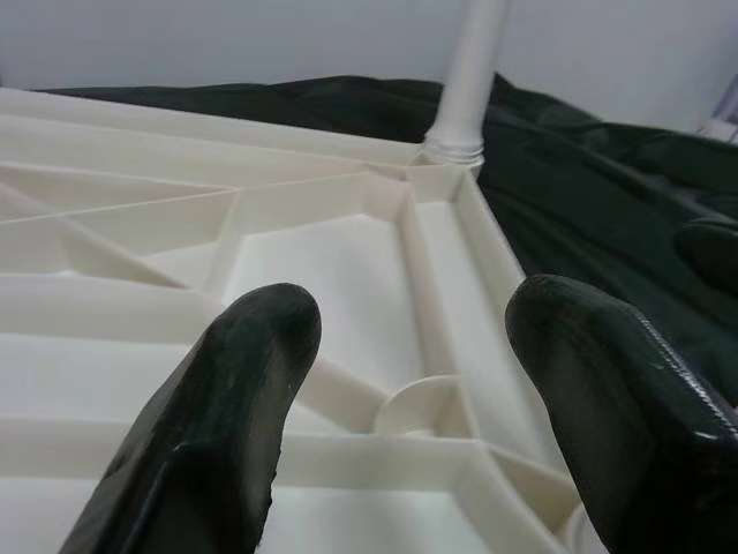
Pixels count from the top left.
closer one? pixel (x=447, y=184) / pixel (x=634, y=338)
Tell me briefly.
Pixel (x=634, y=338).
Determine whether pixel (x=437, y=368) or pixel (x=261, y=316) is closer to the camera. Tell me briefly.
Pixel (x=261, y=316), it seems.
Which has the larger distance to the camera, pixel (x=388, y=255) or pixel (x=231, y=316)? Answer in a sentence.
Pixel (x=388, y=255) is deeper.
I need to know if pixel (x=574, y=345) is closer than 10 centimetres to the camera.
Yes
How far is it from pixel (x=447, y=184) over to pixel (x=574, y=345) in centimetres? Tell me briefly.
Somewhere around 28.4 centimetres.
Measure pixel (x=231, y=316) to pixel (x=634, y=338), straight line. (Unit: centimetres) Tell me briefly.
~6.1 centimetres
